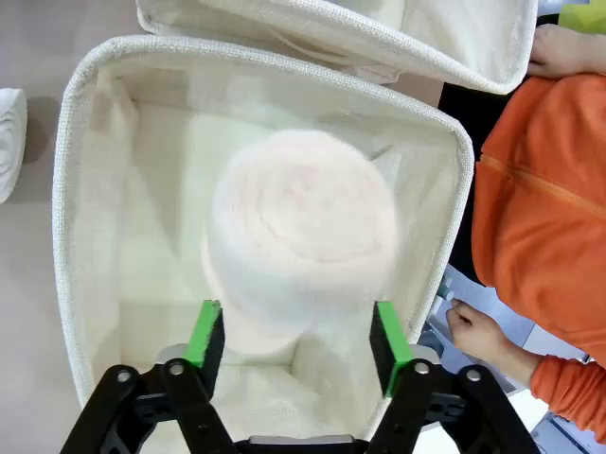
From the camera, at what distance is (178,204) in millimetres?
250

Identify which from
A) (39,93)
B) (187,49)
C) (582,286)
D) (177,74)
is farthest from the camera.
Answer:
(582,286)

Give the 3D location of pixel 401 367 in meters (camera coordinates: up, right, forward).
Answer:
(-0.044, 0.032, 0.106)

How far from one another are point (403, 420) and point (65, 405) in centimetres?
36.7

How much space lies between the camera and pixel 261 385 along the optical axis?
308 millimetres

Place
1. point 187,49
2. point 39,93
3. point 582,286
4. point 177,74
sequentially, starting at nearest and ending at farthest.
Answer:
point 187,49
point 177,74
point 39,93
point 582,286

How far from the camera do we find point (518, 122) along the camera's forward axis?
16.52 inches

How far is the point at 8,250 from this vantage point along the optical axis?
20.6 centimetres

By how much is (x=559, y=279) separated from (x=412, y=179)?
0.924ft

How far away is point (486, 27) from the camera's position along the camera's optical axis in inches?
7.01

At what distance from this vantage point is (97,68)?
0.108 metres

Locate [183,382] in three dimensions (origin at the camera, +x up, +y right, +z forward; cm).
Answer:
(-4.2, -3.5, 8.8)

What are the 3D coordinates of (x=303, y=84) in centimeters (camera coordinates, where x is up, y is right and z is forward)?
(7.2, -0.1, 15.5)

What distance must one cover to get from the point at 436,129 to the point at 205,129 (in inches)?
6.26

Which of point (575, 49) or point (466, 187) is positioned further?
point (575, 49)

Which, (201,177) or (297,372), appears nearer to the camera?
(201,177)

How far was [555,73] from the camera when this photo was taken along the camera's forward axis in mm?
368

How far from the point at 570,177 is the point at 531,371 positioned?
0.298 meters

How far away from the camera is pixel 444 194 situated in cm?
21.0

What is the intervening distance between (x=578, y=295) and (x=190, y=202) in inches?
17.33

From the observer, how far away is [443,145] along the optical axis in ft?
0.650

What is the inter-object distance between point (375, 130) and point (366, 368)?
7.25 inches

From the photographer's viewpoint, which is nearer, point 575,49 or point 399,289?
point 399,289
